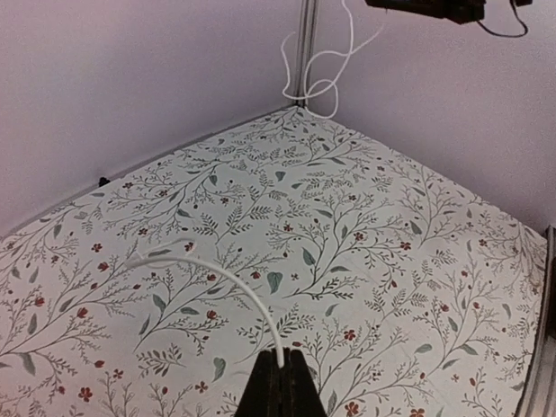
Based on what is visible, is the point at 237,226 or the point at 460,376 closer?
the point at 460,376

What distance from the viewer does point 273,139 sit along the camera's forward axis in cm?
64.4

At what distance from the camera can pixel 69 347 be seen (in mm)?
273

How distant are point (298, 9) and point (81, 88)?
54.6cm

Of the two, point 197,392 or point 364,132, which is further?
point 364,132

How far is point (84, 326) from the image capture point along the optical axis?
0.296 meters

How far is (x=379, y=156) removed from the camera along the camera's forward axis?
2.060 ft

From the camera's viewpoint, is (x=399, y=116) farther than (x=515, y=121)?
Yes

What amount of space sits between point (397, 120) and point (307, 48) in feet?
0.999

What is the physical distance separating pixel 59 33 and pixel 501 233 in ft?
2.701

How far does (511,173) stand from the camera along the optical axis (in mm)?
527

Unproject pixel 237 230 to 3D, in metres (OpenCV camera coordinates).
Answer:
(-0.059, 0.032, 0.437)

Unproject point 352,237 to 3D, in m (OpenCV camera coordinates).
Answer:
(0.109, 0.043, 0.442)

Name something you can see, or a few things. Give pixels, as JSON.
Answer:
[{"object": "thin white cable", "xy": [227, 275]}]

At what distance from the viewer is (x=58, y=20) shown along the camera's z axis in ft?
1.032

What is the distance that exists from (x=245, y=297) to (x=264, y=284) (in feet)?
0.101

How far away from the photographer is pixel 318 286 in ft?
1.230

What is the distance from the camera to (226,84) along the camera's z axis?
25.09 inches
